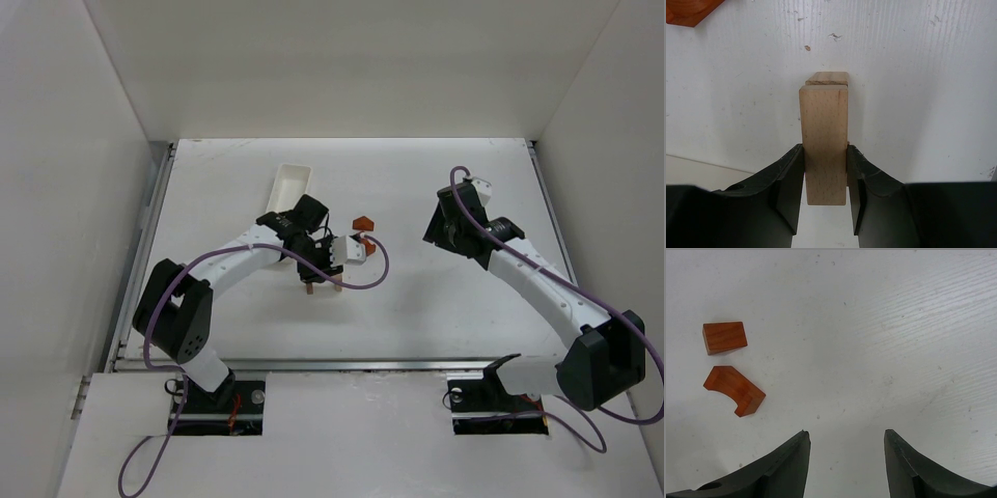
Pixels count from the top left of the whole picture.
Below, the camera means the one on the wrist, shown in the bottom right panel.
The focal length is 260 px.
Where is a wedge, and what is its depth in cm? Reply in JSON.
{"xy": [725, 338], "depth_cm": 29.7}
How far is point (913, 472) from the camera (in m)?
0.08
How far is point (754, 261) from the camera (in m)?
0.29
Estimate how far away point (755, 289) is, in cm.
29.7
